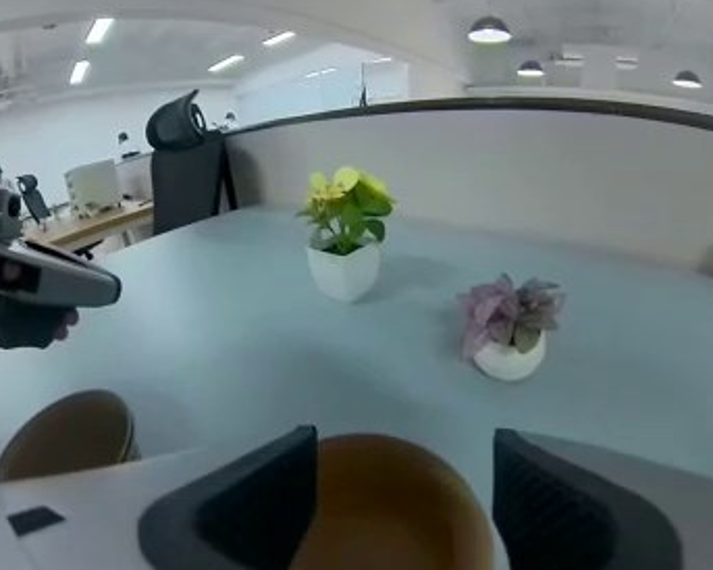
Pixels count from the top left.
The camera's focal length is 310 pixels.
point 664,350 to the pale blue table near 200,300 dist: 57.0 cm
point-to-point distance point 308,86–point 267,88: 90.8 cm
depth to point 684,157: 31.0 cm
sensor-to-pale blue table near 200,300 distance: 42.9 cm
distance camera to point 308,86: 493.0 cm
